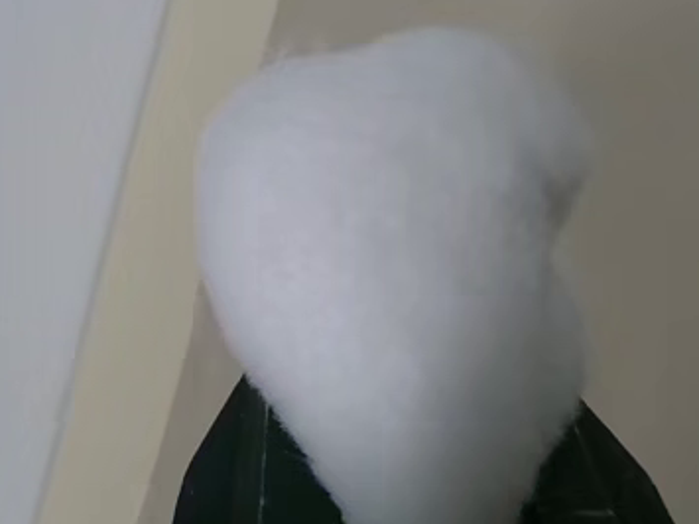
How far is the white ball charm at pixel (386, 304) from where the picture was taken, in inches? 2.3 in.
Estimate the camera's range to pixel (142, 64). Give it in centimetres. Depth: 45.1 cm.
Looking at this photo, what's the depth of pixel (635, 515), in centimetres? It's about 6.3 cm away.
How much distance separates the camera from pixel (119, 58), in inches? That's 17.7 in.
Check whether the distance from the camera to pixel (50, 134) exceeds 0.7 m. No
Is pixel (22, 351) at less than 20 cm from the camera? No
